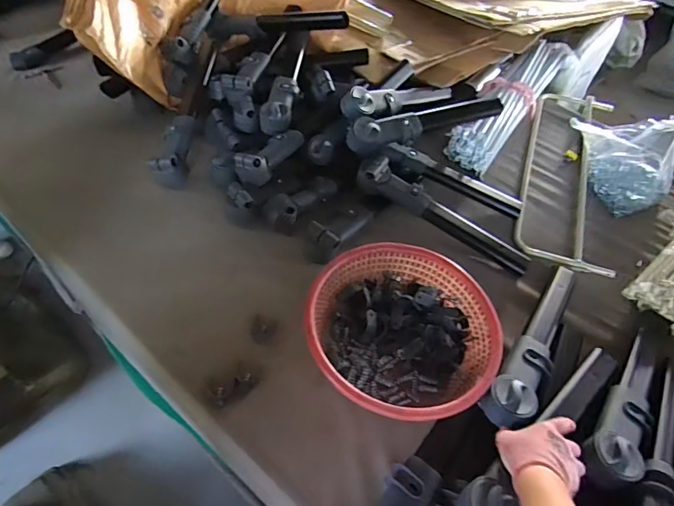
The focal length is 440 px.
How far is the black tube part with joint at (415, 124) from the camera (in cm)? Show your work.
Opposite edges: (346, 143), (496, 97)
Physical span ≈ 34.9 cm
Span in pixels = √((496 - 346)² + (143 - 97)²) = 157 px
Distance = focal length × physical span / span in pixels = 440 × 34.9 / 157 = 97.8 cm
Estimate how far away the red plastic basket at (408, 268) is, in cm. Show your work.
Opposite edges: (305, 332), (502, 332)
Physical span ≈ 32.2 cm
Span in pixels = 502 - 305 = 197 px
Distance = focal length × physical span / span in pixels = 440 × 32.2 / 197 = 71.9 cm
